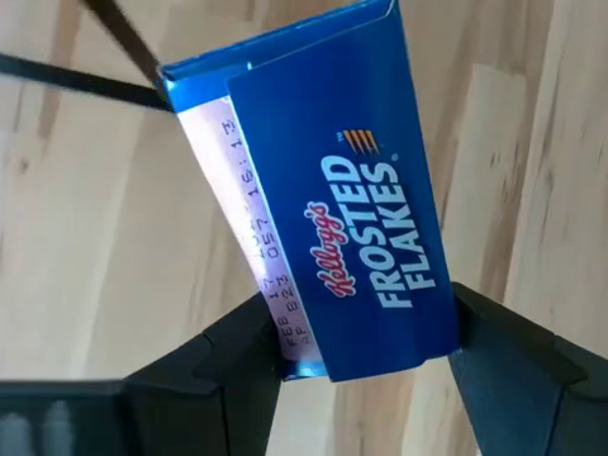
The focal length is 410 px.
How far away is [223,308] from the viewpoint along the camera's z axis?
0.752ft

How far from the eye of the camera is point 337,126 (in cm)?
7.3

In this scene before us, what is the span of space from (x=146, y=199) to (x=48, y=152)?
58 millimetres

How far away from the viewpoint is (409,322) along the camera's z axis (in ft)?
0.278

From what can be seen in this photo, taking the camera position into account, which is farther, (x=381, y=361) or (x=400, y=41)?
(x=381, y=361)

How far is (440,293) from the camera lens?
0.271ft

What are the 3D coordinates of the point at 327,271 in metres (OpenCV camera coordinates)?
(0.005, 0.009, 0.082)

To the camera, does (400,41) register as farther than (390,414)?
No

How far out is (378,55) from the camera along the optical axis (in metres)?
0.068

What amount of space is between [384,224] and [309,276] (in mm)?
18

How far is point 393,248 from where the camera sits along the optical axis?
79mm

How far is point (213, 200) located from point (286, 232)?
0.159 m

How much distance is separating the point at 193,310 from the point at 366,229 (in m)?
0.173

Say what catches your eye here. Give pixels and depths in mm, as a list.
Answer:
- blue cereal box (324, 190): 77 mm

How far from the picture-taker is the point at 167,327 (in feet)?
0.748

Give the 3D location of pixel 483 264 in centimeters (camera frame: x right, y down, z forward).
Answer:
(10.6, 2.1, 23.4)

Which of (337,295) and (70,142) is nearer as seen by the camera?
(337,295)

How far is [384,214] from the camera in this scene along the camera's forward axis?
3.04 inches
